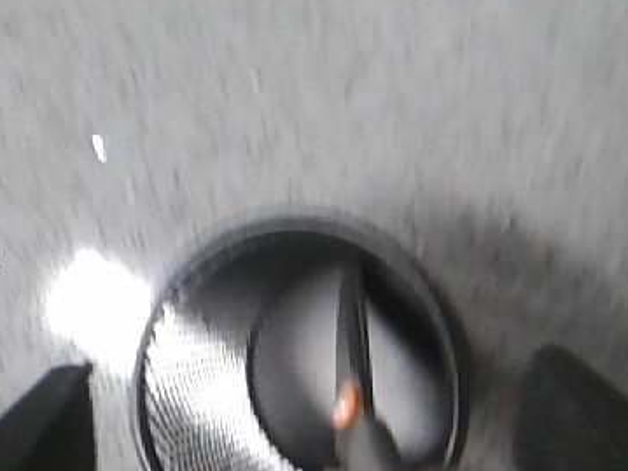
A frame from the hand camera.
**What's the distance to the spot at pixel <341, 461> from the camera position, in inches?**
8.9 inches

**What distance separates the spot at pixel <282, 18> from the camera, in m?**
0.329 metres

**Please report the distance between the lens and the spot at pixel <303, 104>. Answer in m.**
0.324 metres

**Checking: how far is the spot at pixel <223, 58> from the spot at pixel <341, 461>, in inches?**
6.8 inches

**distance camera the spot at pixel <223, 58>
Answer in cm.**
33.3 centimetres

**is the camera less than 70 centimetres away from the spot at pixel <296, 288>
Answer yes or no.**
yes

